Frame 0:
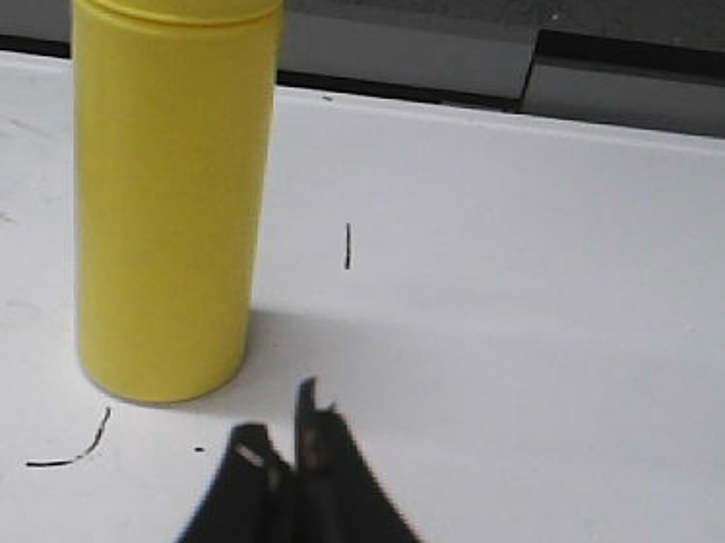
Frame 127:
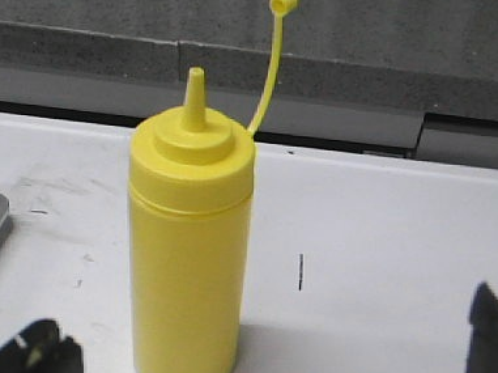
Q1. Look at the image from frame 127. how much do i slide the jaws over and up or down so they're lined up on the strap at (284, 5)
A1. right: 8 mm, up: 42 mm

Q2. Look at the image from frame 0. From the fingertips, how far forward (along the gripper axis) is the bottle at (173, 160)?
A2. 174 mm

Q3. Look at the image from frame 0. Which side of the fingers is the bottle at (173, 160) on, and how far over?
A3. left: 34 mm

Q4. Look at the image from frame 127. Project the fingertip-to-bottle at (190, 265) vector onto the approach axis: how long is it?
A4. 181 mm

